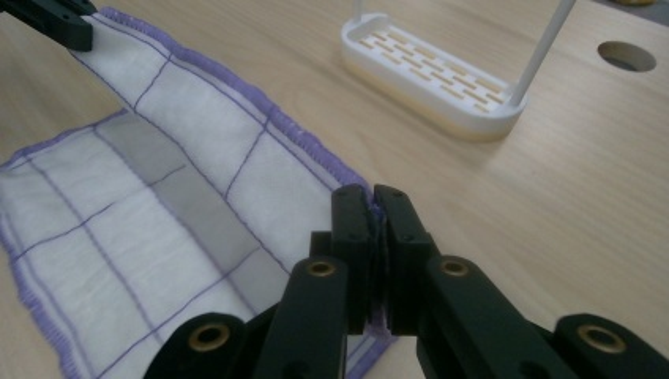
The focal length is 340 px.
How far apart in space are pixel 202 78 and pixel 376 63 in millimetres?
143

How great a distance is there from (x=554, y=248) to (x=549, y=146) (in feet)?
0.29

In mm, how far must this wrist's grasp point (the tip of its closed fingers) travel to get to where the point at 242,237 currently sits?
121

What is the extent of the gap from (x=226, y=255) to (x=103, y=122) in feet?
0.54

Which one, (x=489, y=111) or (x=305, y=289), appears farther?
(x=489, y=111)

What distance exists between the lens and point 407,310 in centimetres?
7.8

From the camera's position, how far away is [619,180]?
238mm

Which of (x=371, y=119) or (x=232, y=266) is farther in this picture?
(x=371, y=119)

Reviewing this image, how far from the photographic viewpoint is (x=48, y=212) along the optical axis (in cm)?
22.2

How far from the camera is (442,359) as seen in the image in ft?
0.21

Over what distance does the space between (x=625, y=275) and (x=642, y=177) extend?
8.6 cm

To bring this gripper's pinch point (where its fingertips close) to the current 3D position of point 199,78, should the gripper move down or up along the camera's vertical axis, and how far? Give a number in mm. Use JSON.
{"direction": "up", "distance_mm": 72}

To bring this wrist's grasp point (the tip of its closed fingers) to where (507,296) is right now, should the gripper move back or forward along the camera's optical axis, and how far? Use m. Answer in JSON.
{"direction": "forward", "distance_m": 0.079}

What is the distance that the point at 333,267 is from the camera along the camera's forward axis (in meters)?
0.07

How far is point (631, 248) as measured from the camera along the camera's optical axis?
20.8 cm

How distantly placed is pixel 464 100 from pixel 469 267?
22.8cm

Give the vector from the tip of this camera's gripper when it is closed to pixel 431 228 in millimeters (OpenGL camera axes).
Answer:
(53, -15, -103)

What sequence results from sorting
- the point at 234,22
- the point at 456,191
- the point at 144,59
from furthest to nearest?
the point at 234,22 → the point at 456,191 → the point at 144,59

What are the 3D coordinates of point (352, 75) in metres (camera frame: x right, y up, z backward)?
(0.017, 0.103, -0.303)

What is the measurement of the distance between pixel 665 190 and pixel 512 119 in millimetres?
112

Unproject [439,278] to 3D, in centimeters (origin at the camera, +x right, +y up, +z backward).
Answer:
(2.1, -1.7, -6.7)

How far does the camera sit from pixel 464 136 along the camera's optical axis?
10.02 inches

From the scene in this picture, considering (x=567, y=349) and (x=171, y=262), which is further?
(x=171, y=262)

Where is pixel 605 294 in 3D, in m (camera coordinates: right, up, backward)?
(0.154, -0.059, -0.192)

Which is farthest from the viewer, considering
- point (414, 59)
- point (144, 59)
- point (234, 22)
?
point (234, 22)

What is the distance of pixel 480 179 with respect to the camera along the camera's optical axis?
23.8 centimetres

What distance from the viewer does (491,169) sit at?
24.3cm
